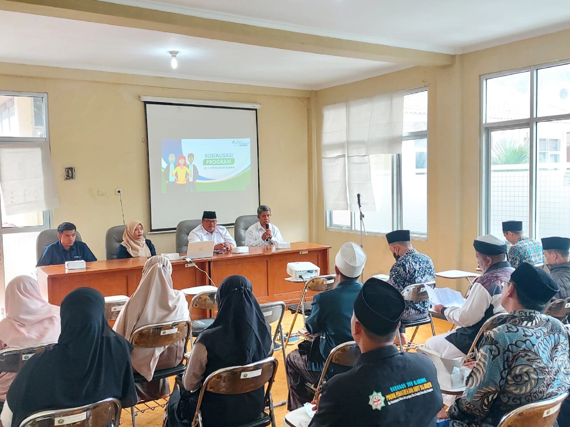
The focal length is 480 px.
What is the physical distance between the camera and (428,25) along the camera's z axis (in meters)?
4.56

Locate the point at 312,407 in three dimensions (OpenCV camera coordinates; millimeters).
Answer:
(107, 765, 1901)

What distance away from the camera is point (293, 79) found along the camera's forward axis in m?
7.19

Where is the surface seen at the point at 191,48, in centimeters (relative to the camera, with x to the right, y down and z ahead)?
(-101, -180, 525)

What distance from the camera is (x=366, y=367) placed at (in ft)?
4.88

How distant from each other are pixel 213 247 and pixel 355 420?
12.6 ft

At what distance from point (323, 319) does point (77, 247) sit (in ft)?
11.1

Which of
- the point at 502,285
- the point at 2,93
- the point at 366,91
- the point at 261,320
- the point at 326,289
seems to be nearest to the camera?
the point at 261,320

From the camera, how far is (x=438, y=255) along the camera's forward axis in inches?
232

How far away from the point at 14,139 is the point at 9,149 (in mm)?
136

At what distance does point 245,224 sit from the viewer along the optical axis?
257 inches

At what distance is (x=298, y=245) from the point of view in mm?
5895

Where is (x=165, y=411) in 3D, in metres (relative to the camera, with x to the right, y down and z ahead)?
(-0.69, 1.15, 2.81)

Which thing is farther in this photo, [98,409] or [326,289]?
[326,289]

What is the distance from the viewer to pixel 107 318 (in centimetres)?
342

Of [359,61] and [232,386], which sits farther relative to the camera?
[359,61]

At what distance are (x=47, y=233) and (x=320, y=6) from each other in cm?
367

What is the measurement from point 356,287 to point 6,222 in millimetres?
4800

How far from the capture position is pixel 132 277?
183 inches

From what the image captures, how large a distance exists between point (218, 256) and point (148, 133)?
226cm

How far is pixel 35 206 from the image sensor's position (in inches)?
227

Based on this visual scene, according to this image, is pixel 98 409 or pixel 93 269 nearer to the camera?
pixel 98 409

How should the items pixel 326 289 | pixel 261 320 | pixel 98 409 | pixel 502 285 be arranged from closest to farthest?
pixel 98 409, pixel 261 320, pixel 502 285, pixel 326 289
